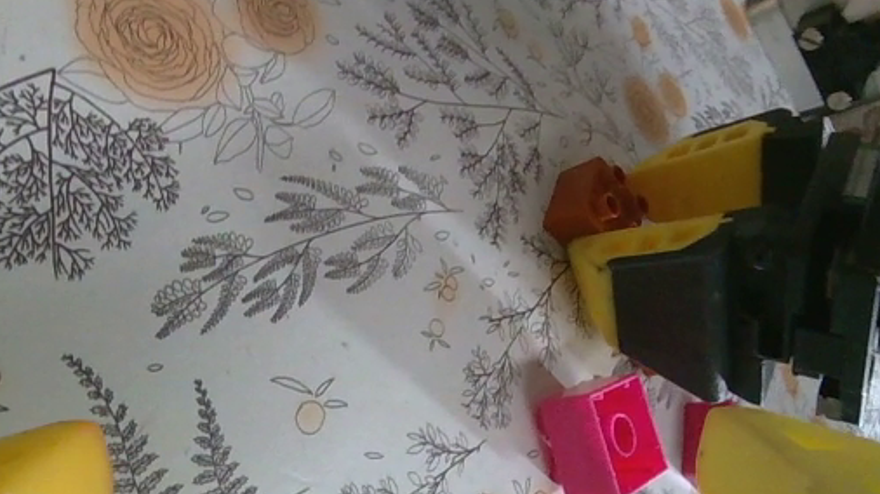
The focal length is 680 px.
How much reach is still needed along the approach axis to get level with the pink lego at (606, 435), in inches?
3.3

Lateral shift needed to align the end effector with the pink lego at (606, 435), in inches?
right 2.5

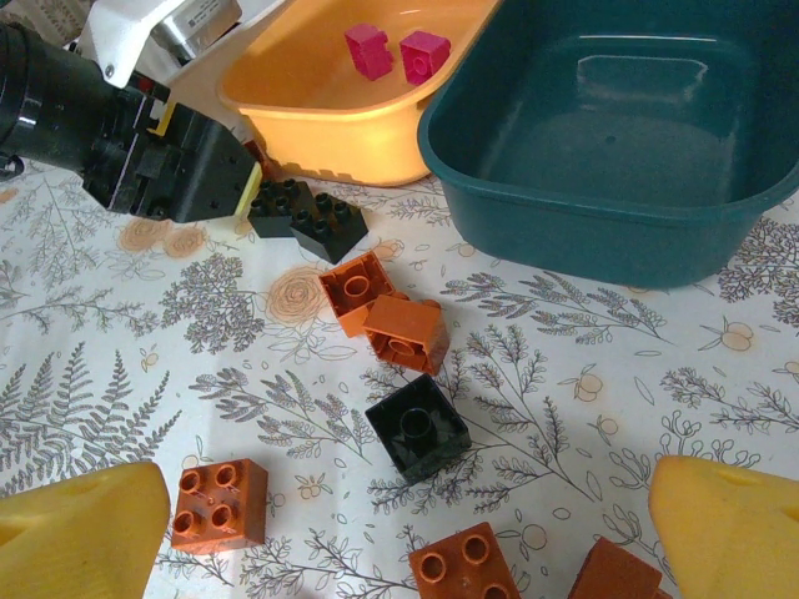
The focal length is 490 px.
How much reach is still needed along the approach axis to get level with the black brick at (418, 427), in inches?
3.5

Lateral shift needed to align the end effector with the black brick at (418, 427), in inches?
right 0.2

